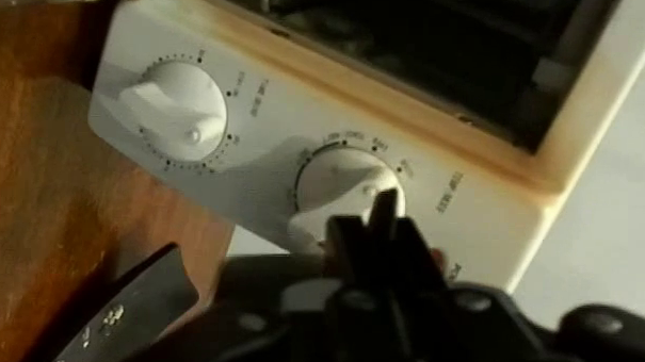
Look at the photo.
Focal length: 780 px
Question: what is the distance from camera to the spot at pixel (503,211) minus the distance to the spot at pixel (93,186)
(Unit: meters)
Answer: -0.13 m

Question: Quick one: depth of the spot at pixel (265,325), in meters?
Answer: 0.12 m

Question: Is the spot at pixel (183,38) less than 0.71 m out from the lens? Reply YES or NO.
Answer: YES

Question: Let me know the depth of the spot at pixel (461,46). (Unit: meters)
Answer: 0.39 m

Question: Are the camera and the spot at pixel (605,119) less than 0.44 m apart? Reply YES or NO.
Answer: YES

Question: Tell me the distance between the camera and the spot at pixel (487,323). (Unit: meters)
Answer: 0.13 m

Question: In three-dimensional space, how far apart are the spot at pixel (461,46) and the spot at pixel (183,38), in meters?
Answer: 0.15 m

